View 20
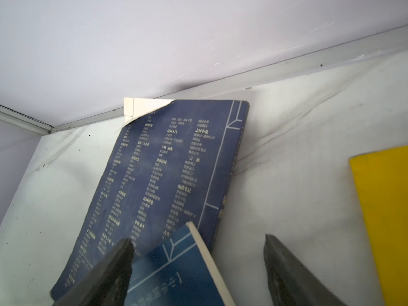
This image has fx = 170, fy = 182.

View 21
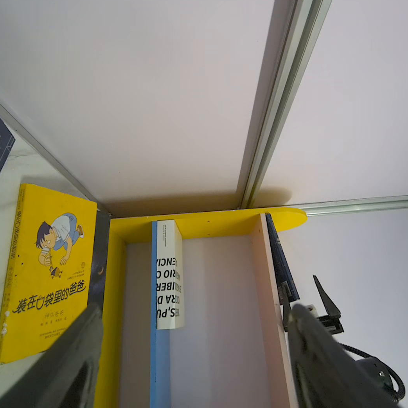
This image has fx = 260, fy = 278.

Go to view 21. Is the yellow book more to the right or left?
left
